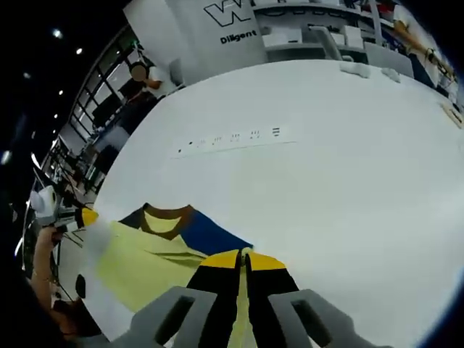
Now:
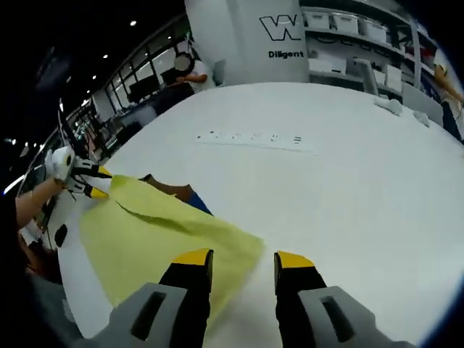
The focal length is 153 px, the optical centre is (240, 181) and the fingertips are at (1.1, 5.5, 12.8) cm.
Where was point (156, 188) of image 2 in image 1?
[158, 218]
